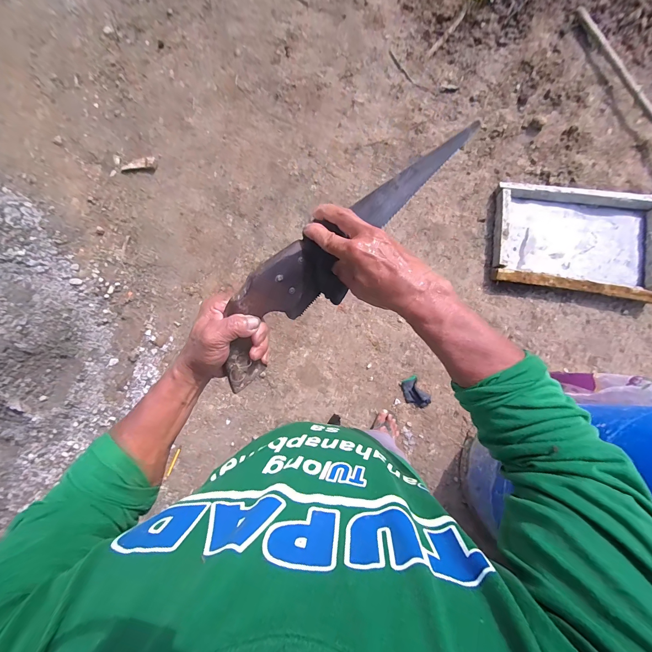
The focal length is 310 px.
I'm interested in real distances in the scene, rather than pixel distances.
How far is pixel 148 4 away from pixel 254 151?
4.313 ft

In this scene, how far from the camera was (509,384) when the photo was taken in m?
0.272

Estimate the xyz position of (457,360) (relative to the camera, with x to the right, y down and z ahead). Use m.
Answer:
(0.125, 0.033, 0.294)

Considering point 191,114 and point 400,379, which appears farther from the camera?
point 191,114

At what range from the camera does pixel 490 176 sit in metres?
1.626

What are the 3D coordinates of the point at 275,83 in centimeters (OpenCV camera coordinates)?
(-27.9, -133.9, 171.0)

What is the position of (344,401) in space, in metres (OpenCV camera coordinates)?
(0.081, 0.329, 1.351)

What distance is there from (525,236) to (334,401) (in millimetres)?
1222

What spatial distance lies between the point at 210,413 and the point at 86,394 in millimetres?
596

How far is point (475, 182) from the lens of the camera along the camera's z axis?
1613mm

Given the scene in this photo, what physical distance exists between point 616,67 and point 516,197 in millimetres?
1005

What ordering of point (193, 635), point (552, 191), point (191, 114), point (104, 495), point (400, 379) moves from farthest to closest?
point (191, 114) → point (552, 191) → point (400, 379) → point (104, 495) → point (193, 635)

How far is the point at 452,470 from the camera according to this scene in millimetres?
1302

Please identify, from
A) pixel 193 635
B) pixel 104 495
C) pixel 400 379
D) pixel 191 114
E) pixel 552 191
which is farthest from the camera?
pixel 191 114

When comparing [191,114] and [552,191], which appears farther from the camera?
[191,114]

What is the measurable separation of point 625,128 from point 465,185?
96.6 centimetres

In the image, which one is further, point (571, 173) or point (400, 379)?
point (571, 173)

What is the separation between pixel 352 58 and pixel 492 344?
6.859 ft

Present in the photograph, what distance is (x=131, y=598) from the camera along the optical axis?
0.170 meters

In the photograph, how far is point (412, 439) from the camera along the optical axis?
132.6 cm

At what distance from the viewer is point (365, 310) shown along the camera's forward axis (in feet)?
4.660

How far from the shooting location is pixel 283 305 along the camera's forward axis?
0.379 m

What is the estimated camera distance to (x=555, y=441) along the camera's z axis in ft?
0.834
